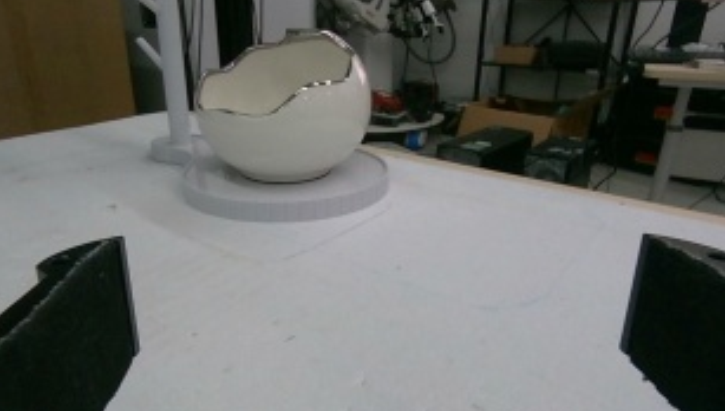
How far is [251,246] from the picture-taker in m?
0.315

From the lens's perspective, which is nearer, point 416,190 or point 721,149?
point 416,190

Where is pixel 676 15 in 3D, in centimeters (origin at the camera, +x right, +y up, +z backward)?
(88.4, 53.5, -155.1)

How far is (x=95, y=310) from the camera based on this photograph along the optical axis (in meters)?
0.076

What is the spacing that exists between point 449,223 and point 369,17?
2.650 meters

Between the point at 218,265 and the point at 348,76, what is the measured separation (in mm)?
160

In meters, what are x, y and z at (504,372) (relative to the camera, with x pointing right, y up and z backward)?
(0.057, -0.068, -0.210)

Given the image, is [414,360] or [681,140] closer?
[414,360]

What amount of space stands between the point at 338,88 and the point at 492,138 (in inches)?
61.10

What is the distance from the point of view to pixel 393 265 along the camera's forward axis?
0.973ft

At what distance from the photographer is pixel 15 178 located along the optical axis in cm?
43.8

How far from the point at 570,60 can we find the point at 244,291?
9.218ft

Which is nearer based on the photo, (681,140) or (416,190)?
(416,190)

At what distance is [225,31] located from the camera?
58.84 inches

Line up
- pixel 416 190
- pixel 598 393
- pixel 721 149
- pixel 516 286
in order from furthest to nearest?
pixel 721 149
pixel 416 190
pixel 516 286
pixel 598 393

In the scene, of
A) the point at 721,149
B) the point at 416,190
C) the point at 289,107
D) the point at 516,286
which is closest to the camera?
the point at 516,286

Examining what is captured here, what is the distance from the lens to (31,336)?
6.0 cm

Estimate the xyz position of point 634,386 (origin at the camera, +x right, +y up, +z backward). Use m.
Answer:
(0.106, -0.071, -0.205)

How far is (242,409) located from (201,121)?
0.242m

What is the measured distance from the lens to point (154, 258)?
298mm

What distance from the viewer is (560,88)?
3.012 meters

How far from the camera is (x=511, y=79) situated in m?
3.178

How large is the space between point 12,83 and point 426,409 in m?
1.924
